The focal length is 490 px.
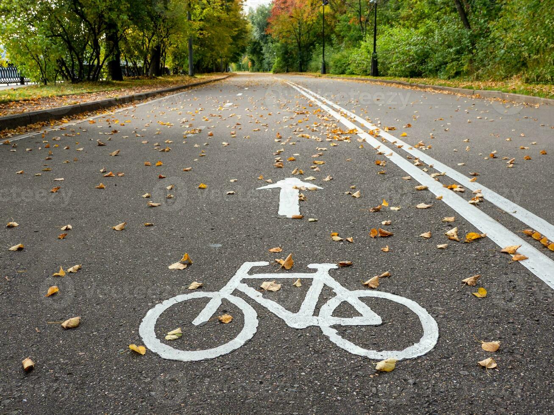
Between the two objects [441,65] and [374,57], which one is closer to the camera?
[441,65]

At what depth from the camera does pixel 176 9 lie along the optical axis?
28.1 meters

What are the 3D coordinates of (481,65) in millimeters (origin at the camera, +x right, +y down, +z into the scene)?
(9259, -6431, 22156)

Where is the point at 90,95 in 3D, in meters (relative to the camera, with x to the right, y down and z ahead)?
(-6.13, -3.68, 16.08)

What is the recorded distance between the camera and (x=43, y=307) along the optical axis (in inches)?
99.7

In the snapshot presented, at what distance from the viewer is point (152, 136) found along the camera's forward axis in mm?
8414

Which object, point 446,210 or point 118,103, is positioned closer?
point 446,210

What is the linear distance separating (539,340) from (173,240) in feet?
7.66

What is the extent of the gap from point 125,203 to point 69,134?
5164 mm

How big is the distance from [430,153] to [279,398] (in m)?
5.18

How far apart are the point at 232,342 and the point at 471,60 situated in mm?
24231

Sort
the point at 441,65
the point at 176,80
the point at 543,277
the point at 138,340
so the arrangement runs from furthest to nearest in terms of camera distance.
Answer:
1. the point at 176,80
2. the point at 441,65
3. the point at 543,277
4. the point at 138,340

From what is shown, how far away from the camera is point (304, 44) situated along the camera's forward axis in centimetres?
6925

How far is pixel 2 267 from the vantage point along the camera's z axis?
3068mm

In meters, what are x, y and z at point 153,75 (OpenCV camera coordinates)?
(-8.58, -9.18, 33.97)

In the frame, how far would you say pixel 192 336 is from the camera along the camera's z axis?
224 centimetres

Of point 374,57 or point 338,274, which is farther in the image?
point 374,57

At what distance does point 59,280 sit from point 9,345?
2.29 ft

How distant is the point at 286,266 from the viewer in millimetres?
2961

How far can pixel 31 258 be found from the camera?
3215mm

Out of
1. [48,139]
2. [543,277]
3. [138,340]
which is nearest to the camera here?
[138,340]

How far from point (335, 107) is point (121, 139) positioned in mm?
6652

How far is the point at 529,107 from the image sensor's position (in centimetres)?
1189
